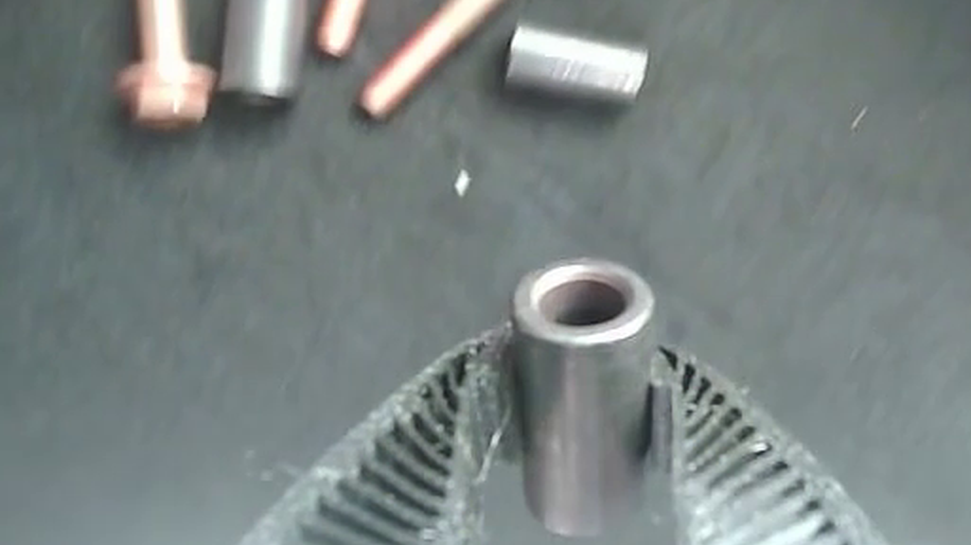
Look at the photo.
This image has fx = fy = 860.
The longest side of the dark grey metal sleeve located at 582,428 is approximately 4 cm.
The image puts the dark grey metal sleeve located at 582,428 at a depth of 12 cm.
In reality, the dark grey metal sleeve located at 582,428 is 2 cm wide.
